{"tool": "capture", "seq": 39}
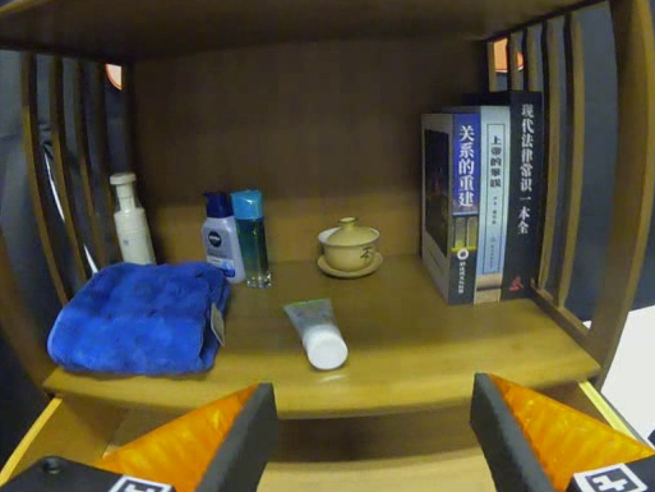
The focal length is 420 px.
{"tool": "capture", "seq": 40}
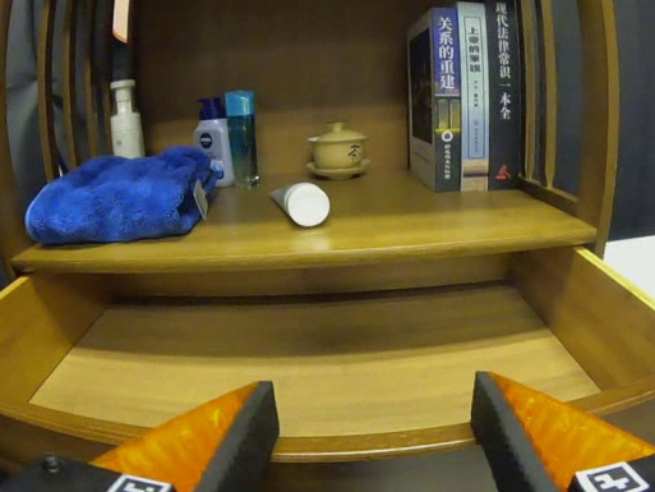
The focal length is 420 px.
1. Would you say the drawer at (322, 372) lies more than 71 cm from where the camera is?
Nope
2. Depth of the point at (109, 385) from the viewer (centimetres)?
36.1
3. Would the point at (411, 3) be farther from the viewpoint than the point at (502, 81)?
Yep
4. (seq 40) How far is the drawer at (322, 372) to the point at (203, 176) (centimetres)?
27.6
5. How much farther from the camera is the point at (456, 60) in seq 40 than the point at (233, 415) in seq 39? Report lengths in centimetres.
28.0
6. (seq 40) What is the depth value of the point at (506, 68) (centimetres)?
40.8
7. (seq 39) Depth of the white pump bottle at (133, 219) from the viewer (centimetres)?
51.2
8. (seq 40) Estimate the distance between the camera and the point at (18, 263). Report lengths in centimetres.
32.9
